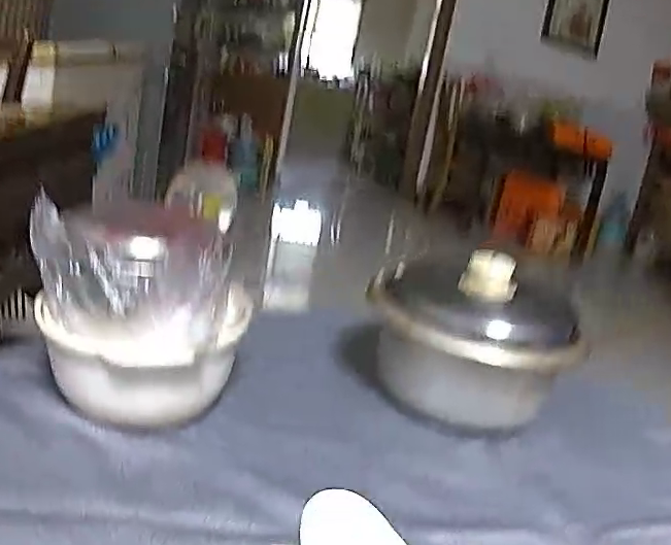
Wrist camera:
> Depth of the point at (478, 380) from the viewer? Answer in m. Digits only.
0.53
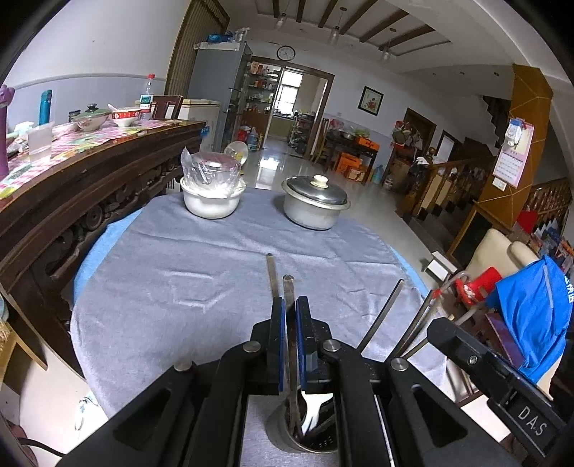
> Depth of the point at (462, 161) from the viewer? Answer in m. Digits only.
2.41
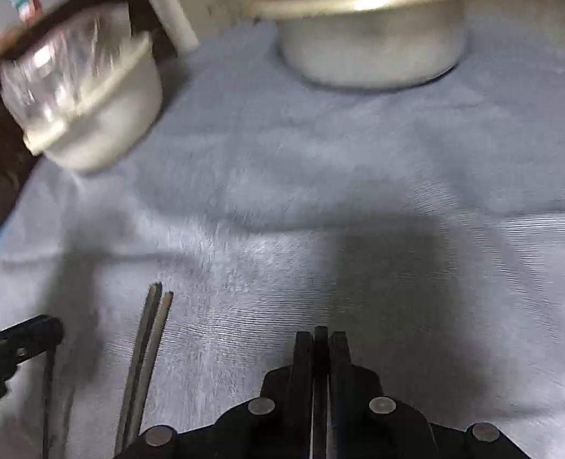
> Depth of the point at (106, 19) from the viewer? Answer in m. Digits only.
0.25
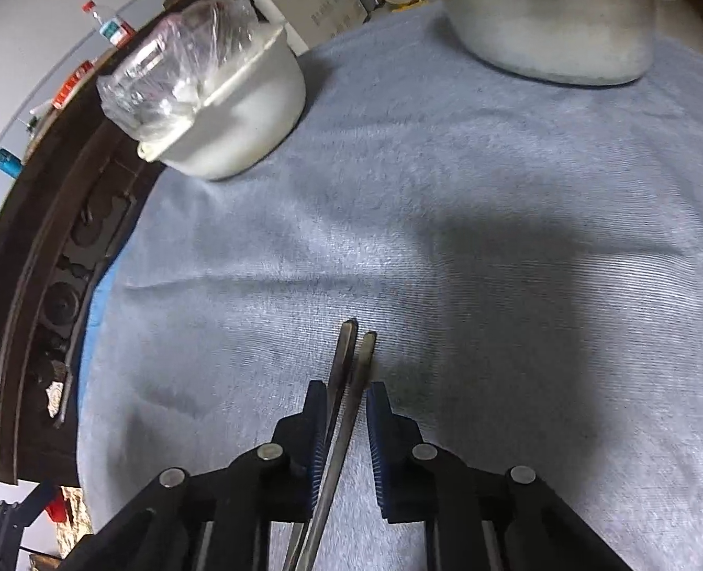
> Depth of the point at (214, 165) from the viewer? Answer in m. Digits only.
0.25
